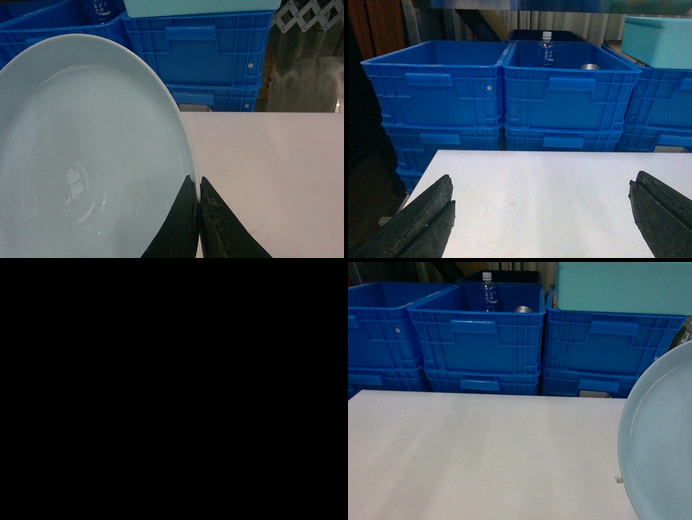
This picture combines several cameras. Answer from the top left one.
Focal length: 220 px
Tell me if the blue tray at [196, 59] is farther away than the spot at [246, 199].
Yes.
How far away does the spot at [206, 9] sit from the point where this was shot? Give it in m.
0.41 m.
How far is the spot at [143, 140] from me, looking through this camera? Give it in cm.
12 cm.
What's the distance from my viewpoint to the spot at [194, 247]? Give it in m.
0.08 m.
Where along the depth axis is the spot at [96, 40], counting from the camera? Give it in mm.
111 mm.
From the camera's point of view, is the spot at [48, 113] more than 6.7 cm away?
Yes.
